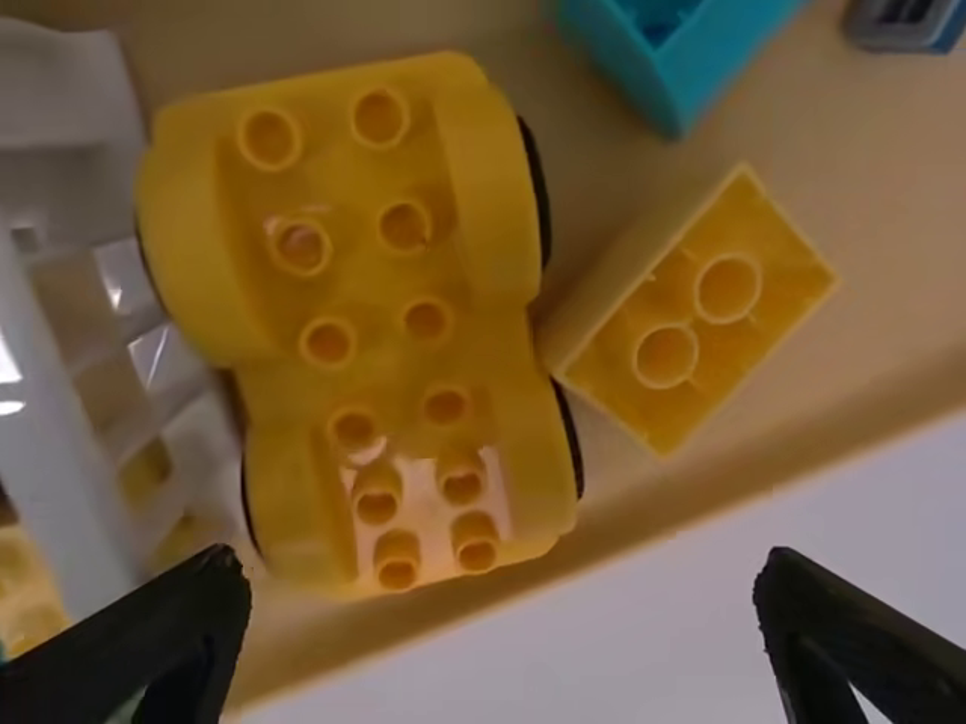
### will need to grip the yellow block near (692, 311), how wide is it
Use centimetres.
4.7

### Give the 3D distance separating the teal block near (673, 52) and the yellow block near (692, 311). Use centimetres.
4.3

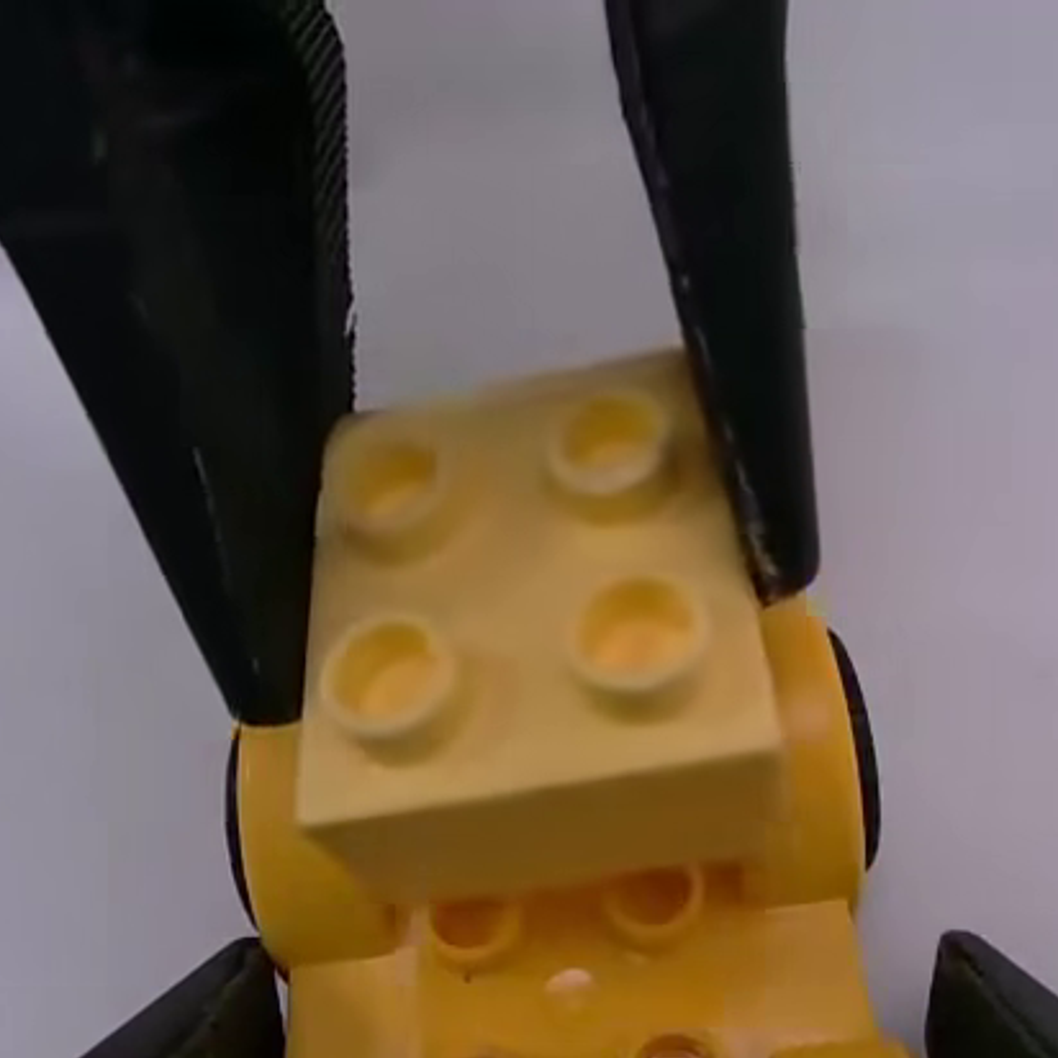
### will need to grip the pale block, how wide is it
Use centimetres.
3.2

